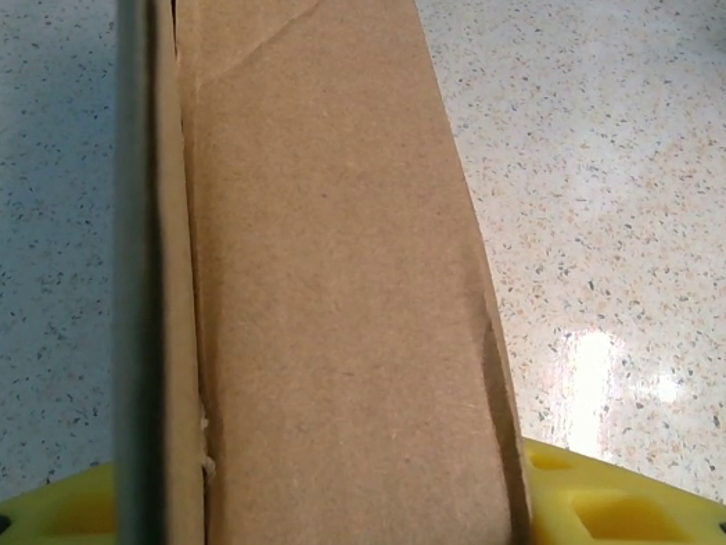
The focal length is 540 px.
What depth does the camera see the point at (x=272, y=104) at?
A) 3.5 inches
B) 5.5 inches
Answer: A)
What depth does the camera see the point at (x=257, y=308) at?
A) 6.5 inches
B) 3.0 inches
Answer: B)
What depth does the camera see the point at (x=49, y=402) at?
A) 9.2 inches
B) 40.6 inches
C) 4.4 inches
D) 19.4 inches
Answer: A)
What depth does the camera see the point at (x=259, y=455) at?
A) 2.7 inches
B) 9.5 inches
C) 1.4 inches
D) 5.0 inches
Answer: A)
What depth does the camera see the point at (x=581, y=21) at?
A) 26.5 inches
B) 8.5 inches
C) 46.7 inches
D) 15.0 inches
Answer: D)
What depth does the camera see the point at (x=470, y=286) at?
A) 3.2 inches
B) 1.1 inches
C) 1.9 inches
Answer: A)
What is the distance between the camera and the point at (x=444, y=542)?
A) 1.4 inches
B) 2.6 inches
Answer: B)
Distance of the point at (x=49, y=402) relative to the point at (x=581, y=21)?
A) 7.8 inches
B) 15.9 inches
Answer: B)
